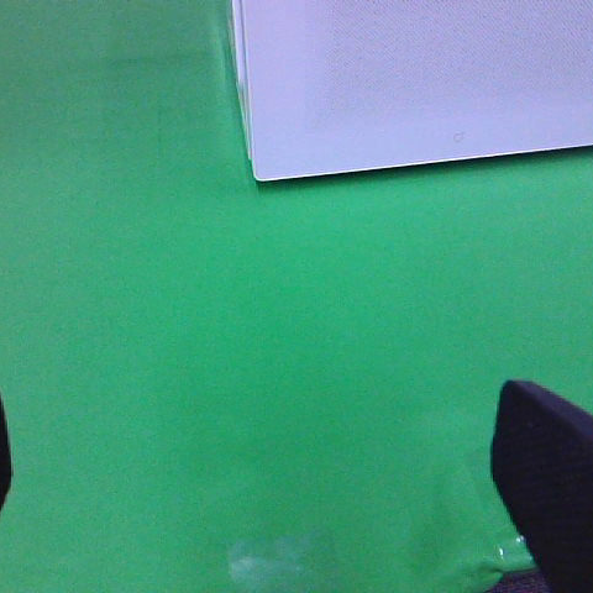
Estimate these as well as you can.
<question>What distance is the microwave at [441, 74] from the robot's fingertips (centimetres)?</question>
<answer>about 44.6 centimetres</answer>
